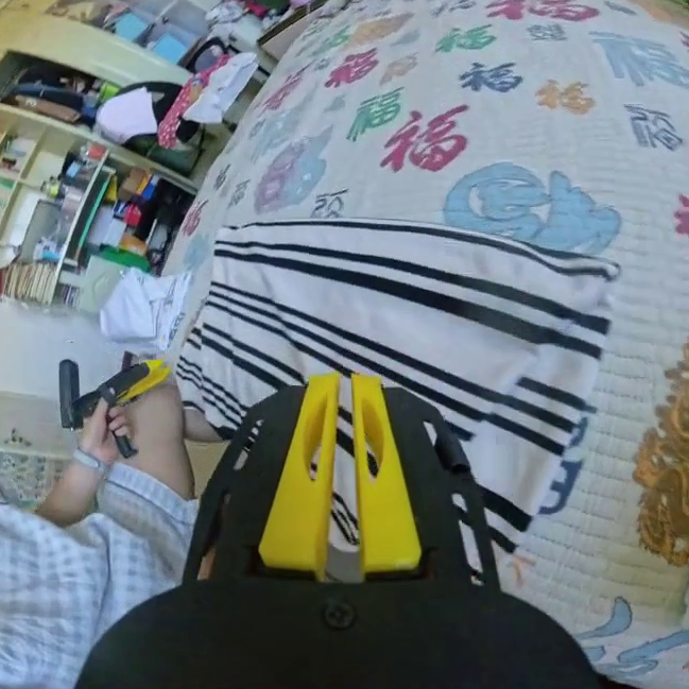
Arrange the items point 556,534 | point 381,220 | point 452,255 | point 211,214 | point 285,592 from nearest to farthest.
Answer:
point 285,592 < point 556,534 < point 452,255 < point 381,220 < point 211,214

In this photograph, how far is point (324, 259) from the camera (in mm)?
295

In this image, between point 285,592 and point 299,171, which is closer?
point 285,592

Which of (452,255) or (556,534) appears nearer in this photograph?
(556,534)

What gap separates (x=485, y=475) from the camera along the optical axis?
6.39 inches

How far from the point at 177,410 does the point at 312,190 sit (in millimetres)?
402

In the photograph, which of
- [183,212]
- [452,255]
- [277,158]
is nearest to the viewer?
[452,255]

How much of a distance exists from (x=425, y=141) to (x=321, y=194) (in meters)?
0.133

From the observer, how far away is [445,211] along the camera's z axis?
226 mm

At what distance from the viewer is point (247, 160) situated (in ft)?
1.701

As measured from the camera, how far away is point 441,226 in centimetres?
22.0

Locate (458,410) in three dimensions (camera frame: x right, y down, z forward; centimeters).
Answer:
(7.5, 4.2, 18.5)

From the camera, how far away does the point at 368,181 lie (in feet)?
0.954

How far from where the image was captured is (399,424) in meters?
0.090

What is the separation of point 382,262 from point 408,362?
90 mm

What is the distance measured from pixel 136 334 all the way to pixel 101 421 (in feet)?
0.636

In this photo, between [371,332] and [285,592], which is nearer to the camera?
[285,592]

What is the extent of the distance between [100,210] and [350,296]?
2179mm

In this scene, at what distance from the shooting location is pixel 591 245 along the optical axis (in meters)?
0.152

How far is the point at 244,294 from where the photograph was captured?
375mm

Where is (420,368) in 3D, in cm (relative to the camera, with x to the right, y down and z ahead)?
(5.4, 1.7, 20.8)

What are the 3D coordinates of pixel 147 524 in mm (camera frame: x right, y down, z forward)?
(-261, 226, 291)

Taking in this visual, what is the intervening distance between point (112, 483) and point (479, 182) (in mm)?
564
